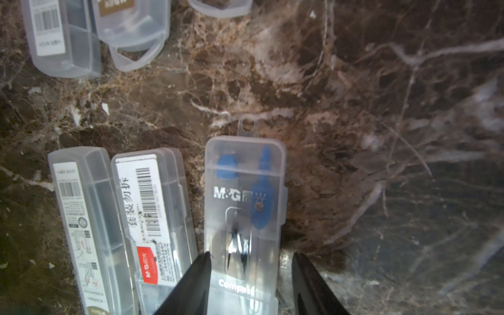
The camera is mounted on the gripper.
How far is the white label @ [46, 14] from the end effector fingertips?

7.0 inches.

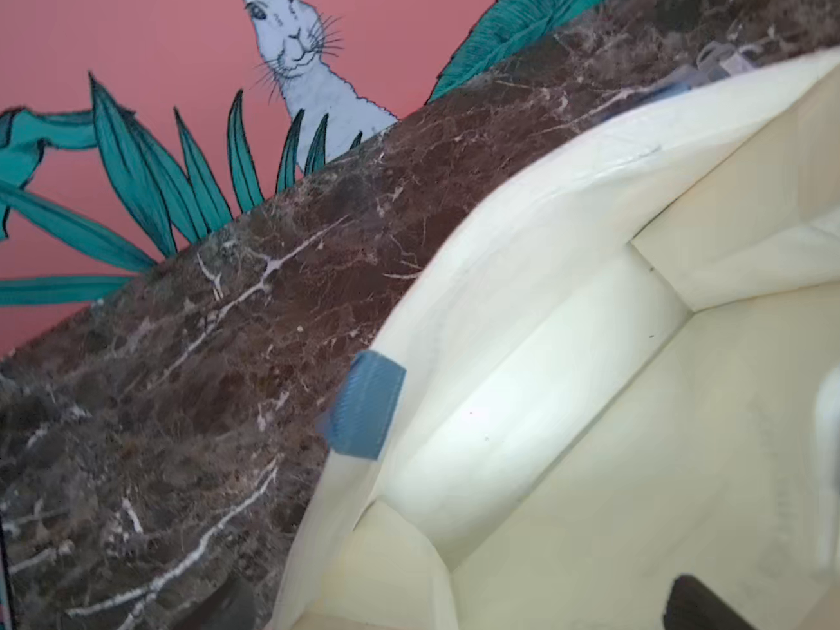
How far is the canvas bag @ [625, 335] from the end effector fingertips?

10.5 inches.

